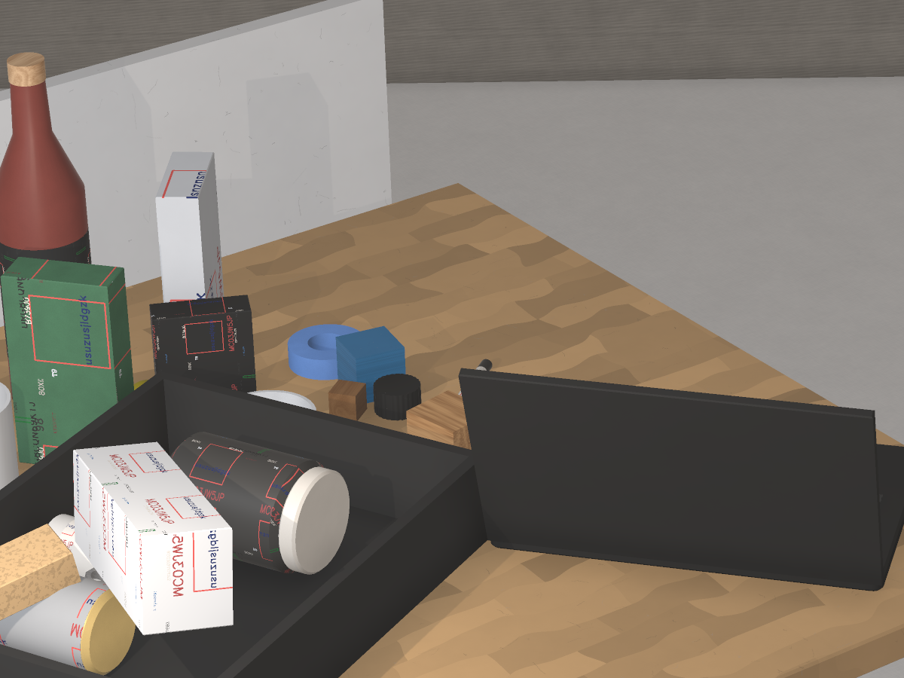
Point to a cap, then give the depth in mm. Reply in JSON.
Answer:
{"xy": [395, 395], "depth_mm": 2883}

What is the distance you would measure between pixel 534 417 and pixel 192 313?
1.408 ft

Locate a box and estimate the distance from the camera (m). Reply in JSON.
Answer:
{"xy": [206, 340], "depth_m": 2.911}

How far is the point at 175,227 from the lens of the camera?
9.517ft

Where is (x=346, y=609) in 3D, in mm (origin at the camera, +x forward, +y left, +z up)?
(2540, 76, -195)

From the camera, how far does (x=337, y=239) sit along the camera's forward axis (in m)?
3.201

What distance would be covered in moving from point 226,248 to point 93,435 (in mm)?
635

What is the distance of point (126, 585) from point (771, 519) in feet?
1.580

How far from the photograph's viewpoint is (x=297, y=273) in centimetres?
314.2

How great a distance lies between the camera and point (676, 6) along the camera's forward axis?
5.771 metres

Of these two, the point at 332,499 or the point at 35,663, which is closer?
the point at 35,663

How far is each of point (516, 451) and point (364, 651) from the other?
187mm

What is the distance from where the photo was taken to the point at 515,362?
2.977m

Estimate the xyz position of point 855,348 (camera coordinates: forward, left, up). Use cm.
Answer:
(496.2, -56.7, -1.3)

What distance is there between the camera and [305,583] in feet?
8.740

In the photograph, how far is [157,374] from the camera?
9.244ft

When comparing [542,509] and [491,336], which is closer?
[542,509]

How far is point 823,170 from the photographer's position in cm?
549.4

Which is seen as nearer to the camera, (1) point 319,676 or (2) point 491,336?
(1) point 319,676
